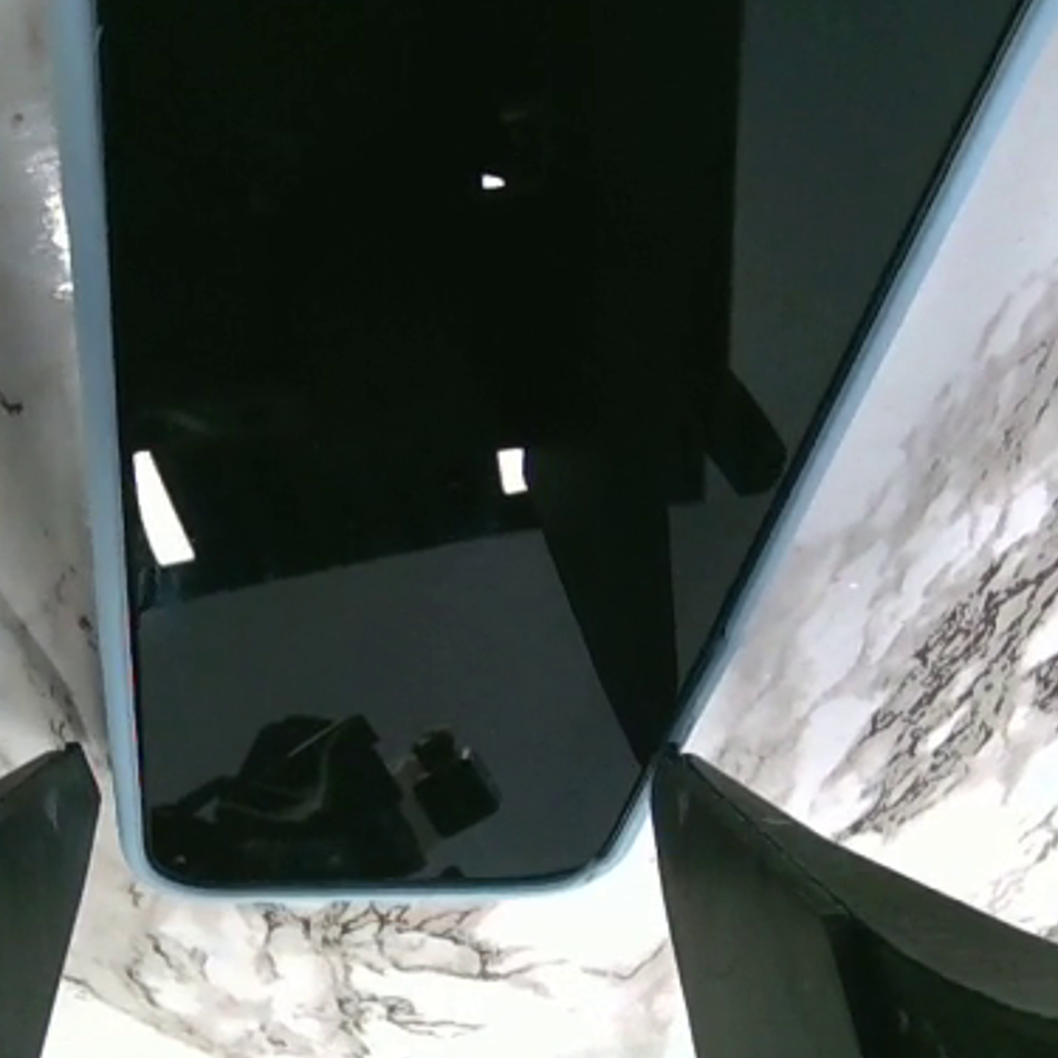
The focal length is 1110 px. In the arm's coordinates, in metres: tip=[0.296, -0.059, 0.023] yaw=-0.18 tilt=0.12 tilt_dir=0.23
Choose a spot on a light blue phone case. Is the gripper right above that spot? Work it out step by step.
Light blue phone case: pixel (80, 176)
Spot straight below the gripper: (369, 781)
Error right in the image ≈ -0.020 m
Error up in the image ≈ 0.084 m
Image right, in the arm's axes = (cos(yaw), sin(yaw)) = (cos(-0.18), sin(-0.18)) = (0.984, -0.179)
Image up, in the arm's axes = (-sin(yaw), cos(yaw)) = (0.179, 0.984)
Move = error right × image right + error up × image up = -0.020 × (0.984, -0.179) + 0.084 × (0.179, 0.984) = (-0.005, 0.086) m
New position = tip + move = (0.296, -0.059) + (-0.005, 0.086) = (0.291, 0.027) m
Distance to move = √((-0.005)² + 0.086²) = 0.086 m
Lined up (within 0.02 m)? 0.086 ≥ 0.02, so no
